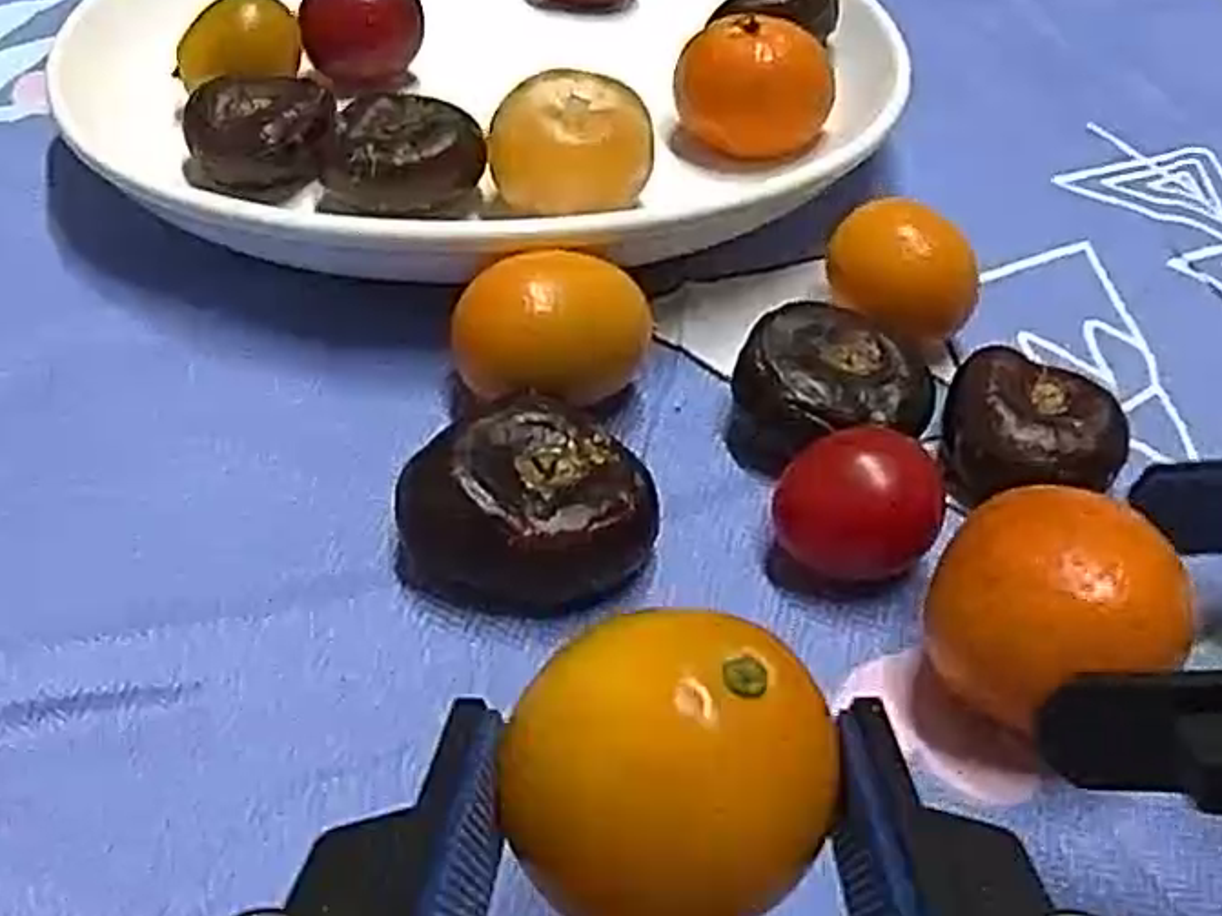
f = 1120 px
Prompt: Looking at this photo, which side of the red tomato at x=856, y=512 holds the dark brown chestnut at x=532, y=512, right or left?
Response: left

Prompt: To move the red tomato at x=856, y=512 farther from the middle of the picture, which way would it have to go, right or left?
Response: right

